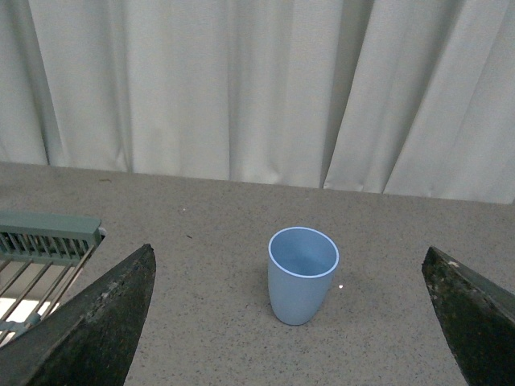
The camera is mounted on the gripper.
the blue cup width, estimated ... 72 mm.
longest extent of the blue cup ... 116 mm.
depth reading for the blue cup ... 409 mm.
